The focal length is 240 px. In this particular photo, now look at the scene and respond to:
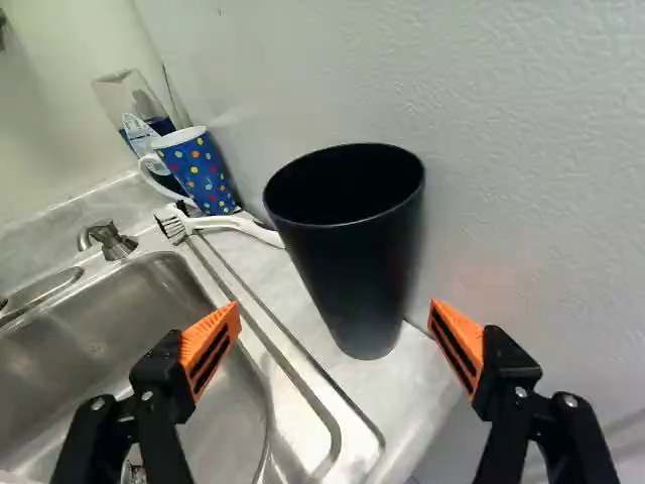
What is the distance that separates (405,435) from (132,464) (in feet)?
1.525

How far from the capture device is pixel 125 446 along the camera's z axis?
0.101 meters

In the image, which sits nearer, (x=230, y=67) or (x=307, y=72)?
(x=307, y=72)

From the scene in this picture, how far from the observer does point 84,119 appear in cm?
39.8

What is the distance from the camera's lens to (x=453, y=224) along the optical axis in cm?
14.8

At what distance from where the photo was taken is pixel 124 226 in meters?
0.475

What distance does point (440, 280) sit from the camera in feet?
0.597

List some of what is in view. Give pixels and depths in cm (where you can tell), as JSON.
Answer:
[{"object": "white brush", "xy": [242, 226], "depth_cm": 38.5}, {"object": "pale textured wall", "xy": [524, 151], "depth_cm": 10.3}, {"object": "clear bottle", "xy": [133, 99]}, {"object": "blue mug", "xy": [202, 176], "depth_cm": 39.7}, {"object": "tall black tapered cup", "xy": [353, 272], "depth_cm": 12.7}]

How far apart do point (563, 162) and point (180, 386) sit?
19.4 cm

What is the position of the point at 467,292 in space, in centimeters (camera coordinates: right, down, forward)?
(9.5, 2.9, 17.0)

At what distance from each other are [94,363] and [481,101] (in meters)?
0.622

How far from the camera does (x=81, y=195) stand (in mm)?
421

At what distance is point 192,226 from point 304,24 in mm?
352

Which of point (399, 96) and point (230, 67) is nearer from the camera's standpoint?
point (399, 96)

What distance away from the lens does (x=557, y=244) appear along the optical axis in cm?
11.2

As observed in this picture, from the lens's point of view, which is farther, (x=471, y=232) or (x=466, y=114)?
(x=471, y=232)

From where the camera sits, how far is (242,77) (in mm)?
236

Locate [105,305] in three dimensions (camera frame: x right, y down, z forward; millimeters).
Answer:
(-379, 89, 394)
